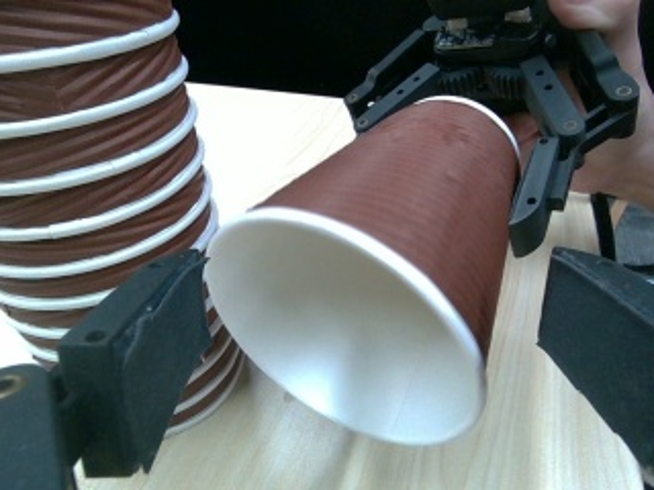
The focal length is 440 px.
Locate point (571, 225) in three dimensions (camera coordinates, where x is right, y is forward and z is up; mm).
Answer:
(184, 330, 15)

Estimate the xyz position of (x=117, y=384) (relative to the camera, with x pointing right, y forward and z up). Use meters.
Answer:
(-0.031, 0.065, -0.021)

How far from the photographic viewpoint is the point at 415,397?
120 millimetres

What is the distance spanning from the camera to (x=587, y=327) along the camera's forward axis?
81mm

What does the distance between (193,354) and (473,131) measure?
4.61 inches

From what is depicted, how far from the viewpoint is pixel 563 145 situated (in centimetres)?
15.9

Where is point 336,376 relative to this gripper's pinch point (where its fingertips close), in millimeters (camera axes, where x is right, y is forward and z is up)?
(-8, 23, -34)

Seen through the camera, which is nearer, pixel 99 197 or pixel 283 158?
pixel 99 197

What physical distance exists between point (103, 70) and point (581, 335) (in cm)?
12.9

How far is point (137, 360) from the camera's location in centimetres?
7.0

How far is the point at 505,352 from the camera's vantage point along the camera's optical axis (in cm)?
23.1

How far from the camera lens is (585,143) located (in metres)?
0.161

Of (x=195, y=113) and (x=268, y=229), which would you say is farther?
(x=195, y=113)

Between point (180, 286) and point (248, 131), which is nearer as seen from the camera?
point (180, 286)

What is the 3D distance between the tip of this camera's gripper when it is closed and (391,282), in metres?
0.007

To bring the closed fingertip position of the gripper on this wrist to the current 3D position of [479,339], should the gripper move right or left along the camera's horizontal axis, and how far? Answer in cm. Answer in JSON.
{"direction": "right", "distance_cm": 2.3}

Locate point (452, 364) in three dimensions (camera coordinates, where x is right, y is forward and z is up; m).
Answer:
(0.030, 0.107, -0.029)

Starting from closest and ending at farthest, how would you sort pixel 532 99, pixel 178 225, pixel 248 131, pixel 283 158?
pixel 178 225 < pixel 532 99 < pixel 283 158 < pixel 248 131

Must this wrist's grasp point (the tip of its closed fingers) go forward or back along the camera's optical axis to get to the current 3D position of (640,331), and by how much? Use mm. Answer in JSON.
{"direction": "back", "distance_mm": 44}

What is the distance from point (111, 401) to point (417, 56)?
0.213 meters

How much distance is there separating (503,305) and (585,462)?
0.309ft

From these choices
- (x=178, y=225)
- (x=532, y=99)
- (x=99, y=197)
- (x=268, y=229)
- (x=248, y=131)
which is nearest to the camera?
(x=268, y=229)

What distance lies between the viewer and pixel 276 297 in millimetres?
129

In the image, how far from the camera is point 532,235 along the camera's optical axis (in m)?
0.150

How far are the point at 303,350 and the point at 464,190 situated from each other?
0.223ft

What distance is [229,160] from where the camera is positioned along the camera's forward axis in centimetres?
41.2

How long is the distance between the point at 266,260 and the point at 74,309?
7.4 centimetres
